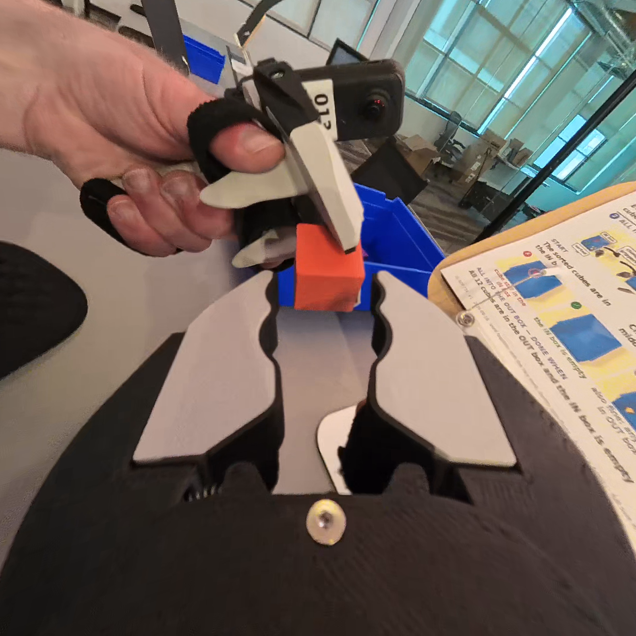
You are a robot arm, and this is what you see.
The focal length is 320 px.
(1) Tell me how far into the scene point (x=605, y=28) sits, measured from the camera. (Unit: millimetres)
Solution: It's about 4093 mm away.
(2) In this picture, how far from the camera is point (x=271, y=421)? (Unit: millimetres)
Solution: That's 73 mm.
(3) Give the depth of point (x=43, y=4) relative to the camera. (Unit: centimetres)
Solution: Somewhere near 14.5 cm.
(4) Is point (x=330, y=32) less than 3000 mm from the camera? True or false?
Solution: false
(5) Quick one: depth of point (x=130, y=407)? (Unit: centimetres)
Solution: I'd say 7.4 cm.
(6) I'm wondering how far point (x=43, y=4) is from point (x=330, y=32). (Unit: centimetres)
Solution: ~550.5 cm
